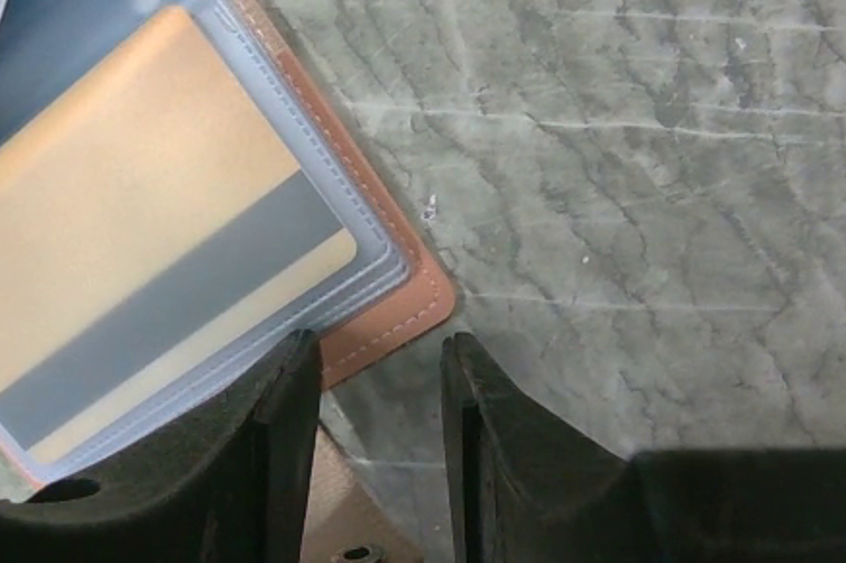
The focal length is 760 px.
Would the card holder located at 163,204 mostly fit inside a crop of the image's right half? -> no
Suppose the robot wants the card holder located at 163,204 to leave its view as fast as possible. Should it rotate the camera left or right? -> right
